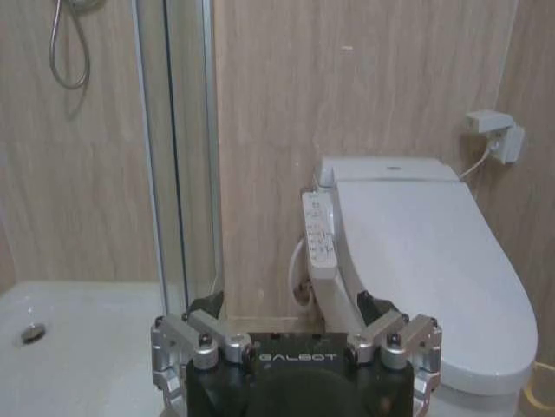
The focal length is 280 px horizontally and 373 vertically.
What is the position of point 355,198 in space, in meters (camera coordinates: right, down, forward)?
(0.196, -0.025, 0.726)

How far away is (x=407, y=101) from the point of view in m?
1.004

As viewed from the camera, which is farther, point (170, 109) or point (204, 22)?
point (204, 22)

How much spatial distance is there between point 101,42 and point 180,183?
1.973 ft

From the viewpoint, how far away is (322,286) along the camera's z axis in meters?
0.658

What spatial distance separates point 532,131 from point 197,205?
3.595 feet

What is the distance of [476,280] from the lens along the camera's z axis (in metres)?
0.567

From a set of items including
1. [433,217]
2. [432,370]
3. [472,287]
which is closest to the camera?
[432,370]

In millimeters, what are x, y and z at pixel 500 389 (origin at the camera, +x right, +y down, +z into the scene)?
(305, 185, 384)

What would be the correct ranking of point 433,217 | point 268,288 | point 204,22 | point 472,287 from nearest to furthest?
1. point 472,287
2. point 433,217
3. point 204,22
4. point 268,288

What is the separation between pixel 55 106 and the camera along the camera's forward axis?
3.181 feet

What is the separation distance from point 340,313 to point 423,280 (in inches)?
7.50

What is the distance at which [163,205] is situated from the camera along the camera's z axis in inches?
23.27

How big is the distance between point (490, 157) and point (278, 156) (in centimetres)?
76.5

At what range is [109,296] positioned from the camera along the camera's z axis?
3.536ft

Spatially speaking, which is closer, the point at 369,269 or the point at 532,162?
the point at 369,269

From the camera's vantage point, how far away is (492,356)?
412 mm

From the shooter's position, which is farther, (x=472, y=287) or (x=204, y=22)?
(x=204, y=22)

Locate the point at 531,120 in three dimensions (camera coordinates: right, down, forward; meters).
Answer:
(0.813, -0.220, 0.899)

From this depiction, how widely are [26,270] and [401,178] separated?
4.551 ft

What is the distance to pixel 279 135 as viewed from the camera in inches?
39.74

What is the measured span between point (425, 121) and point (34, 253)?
5.012ft

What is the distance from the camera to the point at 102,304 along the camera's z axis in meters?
1.059
